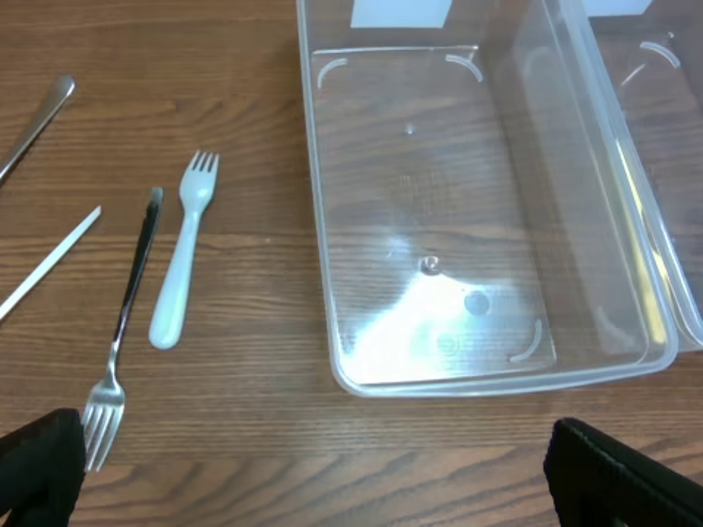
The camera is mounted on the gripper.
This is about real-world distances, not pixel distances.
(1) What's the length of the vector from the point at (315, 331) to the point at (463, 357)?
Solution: about 10.6 cm
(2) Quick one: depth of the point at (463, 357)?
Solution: about 34.3 cm
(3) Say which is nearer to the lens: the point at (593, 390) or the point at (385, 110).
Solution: the point at (593, 390)
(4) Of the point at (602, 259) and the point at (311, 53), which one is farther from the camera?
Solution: the point at (311, 53)
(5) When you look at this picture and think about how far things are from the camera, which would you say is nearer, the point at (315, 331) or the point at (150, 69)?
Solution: the point at (315, 331)
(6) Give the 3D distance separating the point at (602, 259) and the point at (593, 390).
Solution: about 9.9 cm
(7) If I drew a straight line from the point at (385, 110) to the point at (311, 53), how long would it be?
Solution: about 8.5 cm
